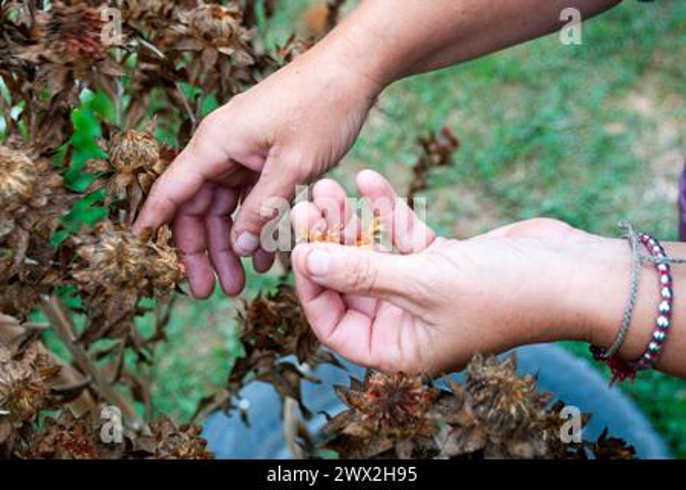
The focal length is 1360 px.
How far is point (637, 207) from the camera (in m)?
1.21
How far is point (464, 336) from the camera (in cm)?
65.3
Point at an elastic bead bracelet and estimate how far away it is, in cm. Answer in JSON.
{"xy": [662, 314], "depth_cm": 64.4}
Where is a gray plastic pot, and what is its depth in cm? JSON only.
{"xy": [530, 359], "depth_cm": 91.4}
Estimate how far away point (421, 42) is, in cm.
72.8
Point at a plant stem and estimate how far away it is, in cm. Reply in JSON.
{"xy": [86, 360], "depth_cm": 77.8}
